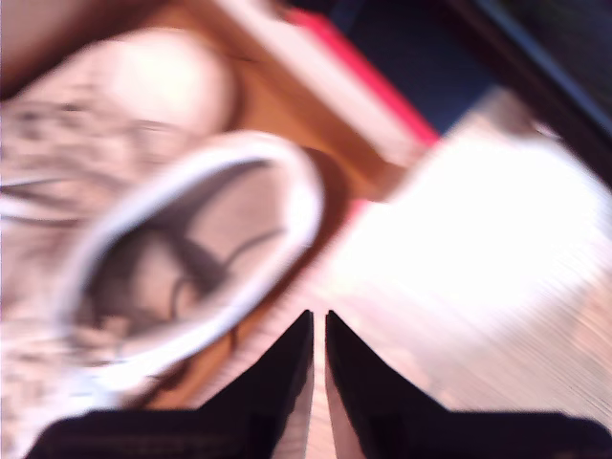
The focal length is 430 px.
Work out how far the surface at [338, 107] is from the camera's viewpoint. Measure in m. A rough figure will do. Close to 0.22 m.
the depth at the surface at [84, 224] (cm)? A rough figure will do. About 21 cm.
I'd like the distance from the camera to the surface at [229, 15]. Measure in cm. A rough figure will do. Maybe 23 cm.
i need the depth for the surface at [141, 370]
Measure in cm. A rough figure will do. Roughly 19 cm from the viewpoint.
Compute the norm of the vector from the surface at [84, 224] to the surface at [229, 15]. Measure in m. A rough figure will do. I'd say 0.13 m.
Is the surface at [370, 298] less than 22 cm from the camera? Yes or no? no
